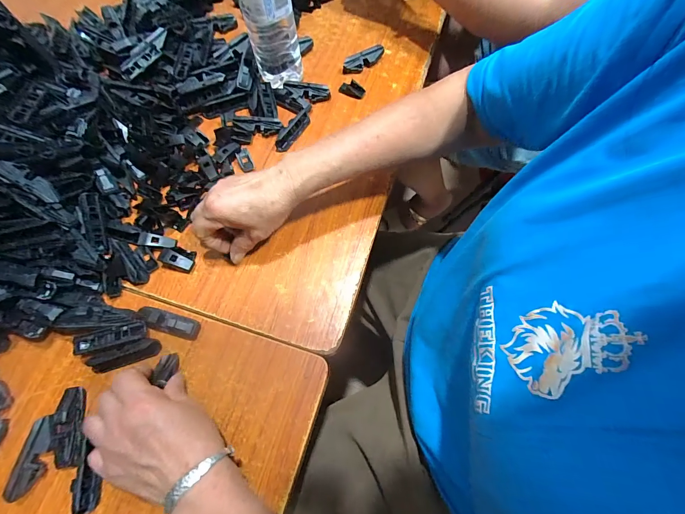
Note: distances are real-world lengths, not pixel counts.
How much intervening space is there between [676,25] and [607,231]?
11.2cm

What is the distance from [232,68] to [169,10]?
0.194 m

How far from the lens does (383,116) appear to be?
0.336 m

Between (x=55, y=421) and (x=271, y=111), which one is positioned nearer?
(x=55, y=421)

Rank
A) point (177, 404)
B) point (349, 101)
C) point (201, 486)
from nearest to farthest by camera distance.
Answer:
point (201, 486) < point (177, 404) < point (349, 101)

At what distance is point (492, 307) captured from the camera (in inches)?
9.63

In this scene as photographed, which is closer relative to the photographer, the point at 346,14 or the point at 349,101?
the point at 349,101

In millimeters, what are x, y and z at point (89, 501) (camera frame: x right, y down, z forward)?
(-247, 239, 310)

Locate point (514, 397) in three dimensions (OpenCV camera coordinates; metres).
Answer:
(0.111, 0.091, 0.206)

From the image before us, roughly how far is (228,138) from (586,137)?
420 millimetres

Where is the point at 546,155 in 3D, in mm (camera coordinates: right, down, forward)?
(156, -77, 243)

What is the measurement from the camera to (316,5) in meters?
0.582

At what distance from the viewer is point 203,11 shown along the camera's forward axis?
58.0cm

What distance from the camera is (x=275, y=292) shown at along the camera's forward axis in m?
0.381

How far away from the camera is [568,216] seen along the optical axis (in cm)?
20.4

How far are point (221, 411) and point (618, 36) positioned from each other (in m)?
0.445

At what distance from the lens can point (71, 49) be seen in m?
0.524

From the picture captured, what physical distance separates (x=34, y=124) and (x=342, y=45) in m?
0.459

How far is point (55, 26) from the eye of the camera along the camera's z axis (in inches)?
22.16

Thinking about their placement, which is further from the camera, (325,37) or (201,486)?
(325,37)

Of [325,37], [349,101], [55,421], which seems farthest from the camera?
[325,37]

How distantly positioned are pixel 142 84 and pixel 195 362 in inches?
17.24

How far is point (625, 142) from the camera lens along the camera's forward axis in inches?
7.27
